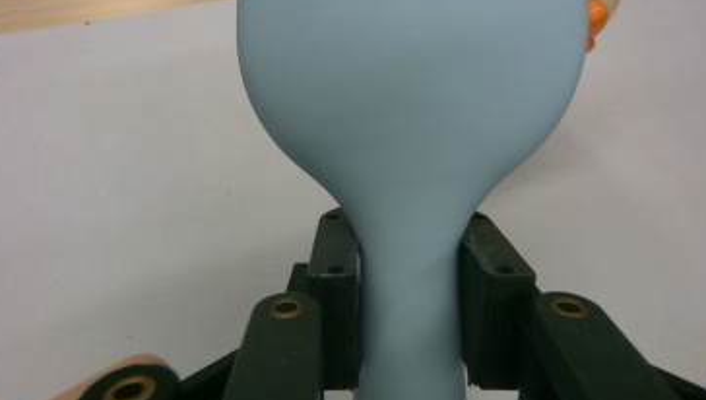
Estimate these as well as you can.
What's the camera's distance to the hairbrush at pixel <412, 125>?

Looks like 82 mm.

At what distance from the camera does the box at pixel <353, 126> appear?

This photo doesn't show any box.

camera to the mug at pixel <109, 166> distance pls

I can't spot any mug.

